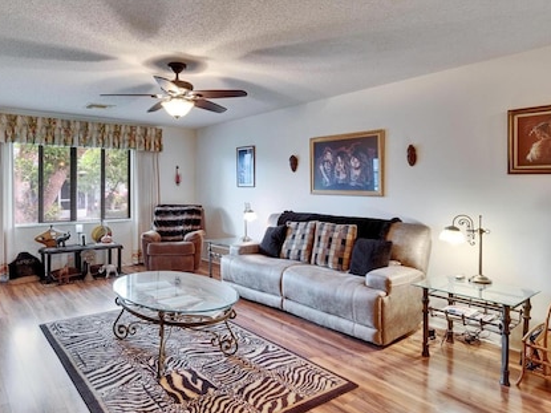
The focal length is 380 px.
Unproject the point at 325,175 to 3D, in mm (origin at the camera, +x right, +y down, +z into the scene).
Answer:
(594, -383, 4720)

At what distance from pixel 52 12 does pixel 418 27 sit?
2.36m

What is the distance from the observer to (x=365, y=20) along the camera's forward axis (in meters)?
2.46

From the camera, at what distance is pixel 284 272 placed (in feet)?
13.1

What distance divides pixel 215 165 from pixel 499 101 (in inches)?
168

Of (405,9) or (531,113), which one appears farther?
(531,113)

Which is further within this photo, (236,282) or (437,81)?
(236,282)

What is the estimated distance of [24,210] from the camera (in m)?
5.16

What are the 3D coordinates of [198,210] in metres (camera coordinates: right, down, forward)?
(-1.30, 0.06, 6.15)

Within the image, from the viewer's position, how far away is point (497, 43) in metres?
2.99

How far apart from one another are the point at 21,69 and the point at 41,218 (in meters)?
2.84

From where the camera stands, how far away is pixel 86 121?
17.9 feet

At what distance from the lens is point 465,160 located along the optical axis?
361 cm

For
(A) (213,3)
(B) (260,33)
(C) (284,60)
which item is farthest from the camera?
(C) (284,60)

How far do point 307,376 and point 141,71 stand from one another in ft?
9.52

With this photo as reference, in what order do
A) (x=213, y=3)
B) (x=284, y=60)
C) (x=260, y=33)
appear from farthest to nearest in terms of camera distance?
(x=284, y=60)
(x=260, y=33)
(x=213, y=3)

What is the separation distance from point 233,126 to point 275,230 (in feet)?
7.24

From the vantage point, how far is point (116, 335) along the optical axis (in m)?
3.24

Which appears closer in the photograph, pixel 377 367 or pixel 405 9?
pixel 405 9

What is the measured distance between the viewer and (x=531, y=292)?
3.05 m

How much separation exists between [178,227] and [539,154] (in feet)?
15.0

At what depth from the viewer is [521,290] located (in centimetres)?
314

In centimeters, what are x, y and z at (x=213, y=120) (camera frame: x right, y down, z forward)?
(-103, -140, 598)
